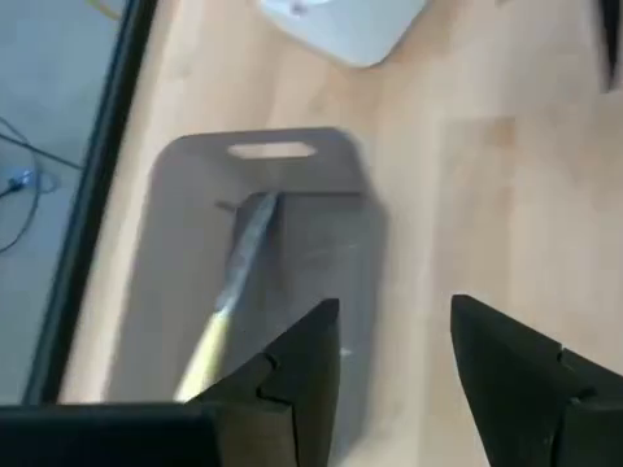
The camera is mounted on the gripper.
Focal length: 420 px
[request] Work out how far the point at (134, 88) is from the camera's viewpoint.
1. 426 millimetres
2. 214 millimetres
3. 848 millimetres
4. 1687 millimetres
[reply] 1. 426 millimetres
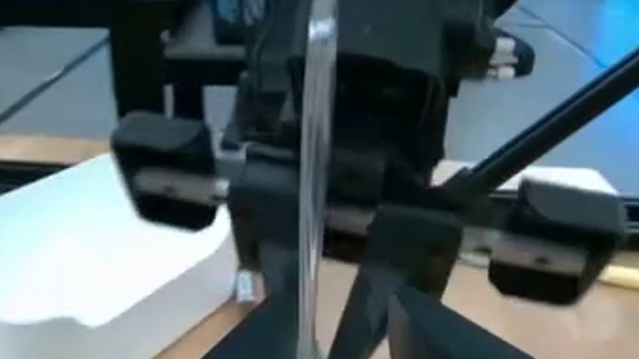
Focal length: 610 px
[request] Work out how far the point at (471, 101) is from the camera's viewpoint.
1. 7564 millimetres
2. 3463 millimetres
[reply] 2. 3463 millimetres
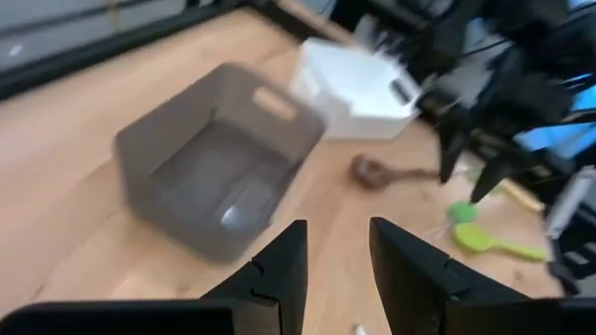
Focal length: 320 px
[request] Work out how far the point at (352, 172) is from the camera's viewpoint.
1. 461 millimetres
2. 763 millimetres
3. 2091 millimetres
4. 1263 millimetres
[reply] 1. 461 millimetres
